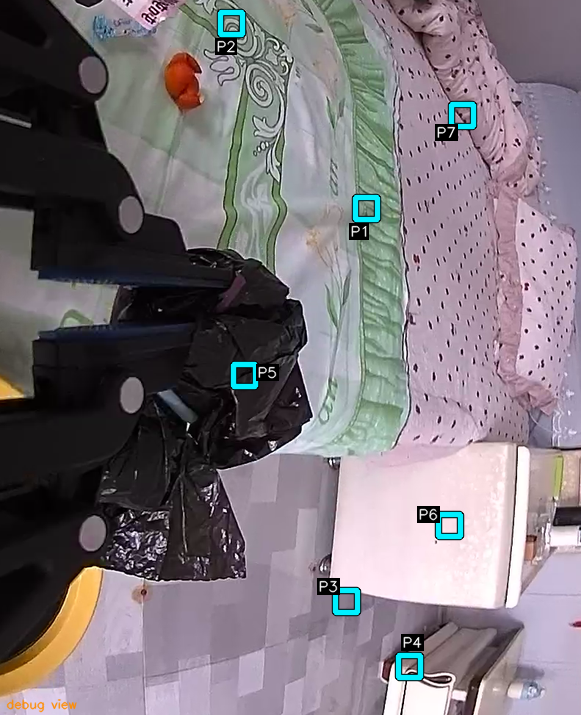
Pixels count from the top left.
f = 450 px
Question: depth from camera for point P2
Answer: Around 518 mm.

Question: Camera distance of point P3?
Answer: Around 1420 mm.

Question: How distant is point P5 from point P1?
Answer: Around 705 mm.

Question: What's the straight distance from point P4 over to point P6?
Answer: Around 966 mm.

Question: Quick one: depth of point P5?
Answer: Around 123 mm.

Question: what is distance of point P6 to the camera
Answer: Around 1092 mm.

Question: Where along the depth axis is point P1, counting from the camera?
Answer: Around 759 mm.

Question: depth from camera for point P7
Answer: Around 1414 mm.

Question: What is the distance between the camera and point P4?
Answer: Around 1525 mm.

